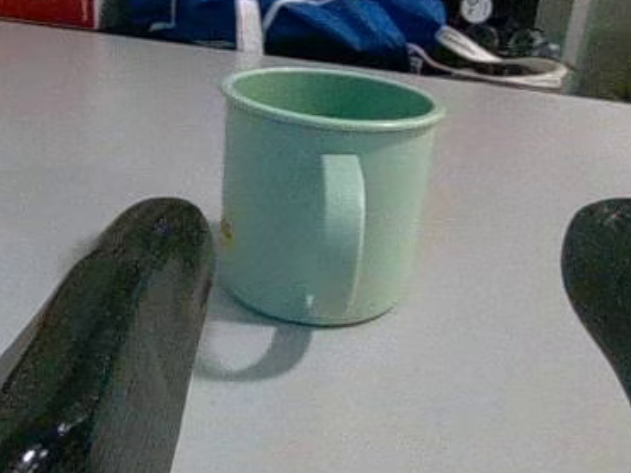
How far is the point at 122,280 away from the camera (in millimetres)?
74

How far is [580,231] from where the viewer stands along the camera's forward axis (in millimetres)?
98

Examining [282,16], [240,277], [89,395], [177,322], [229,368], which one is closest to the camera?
[89,395]

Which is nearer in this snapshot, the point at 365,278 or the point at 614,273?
the point at 614,273

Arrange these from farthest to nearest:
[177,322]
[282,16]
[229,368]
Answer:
[282,16] → [229,368] → [177,322]

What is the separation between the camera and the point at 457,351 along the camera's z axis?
246 millimetres

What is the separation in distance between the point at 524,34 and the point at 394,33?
0.228m

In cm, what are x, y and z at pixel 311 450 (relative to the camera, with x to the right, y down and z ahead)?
(-0.1, 5.9, 19.6)

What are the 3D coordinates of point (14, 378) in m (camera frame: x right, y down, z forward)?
(-0.027, 0.013, 0.063)

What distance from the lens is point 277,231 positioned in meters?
0.246

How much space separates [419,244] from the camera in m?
0.320

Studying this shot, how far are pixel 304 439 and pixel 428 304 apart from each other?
0.309 feet

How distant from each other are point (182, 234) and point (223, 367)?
0.477ft

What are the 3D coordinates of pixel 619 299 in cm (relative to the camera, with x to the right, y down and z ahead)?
(4.0, 0.8, 8.8)

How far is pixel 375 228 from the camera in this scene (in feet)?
0.826

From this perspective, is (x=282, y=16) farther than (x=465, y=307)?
Yes

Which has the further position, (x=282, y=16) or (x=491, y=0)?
(x=491, y=0)

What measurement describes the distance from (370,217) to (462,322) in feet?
0.183

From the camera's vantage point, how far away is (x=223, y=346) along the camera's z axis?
9.34 inches

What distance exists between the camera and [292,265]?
9.68 inches

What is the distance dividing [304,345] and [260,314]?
2.4cm

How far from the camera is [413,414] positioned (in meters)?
0.214

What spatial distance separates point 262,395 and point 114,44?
0.596m
